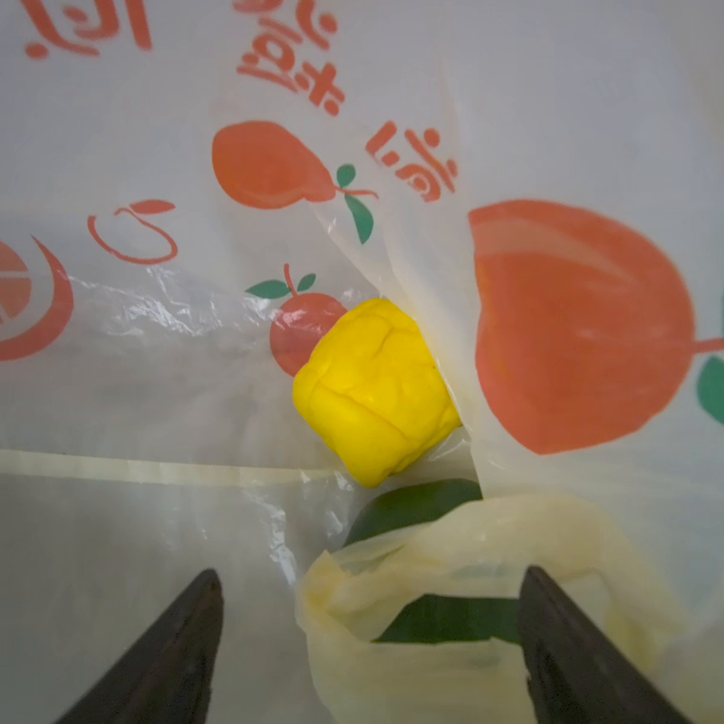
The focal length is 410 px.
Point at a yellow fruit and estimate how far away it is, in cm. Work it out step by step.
Pixel: (371, 396)
Opposite edges: (327, 333), (427, 451)
Span in pixels = sqrt((427 - 327)**2 + (451 - 333)**2) = 155 px
Physical span ~ 5.9 cm
Depth = focal length * physical span / span in pixels = 410 * 5.9 / 155 = 15.6 cm
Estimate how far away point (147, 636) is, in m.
0.072
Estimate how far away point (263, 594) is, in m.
0.175
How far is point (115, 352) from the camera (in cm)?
19.2
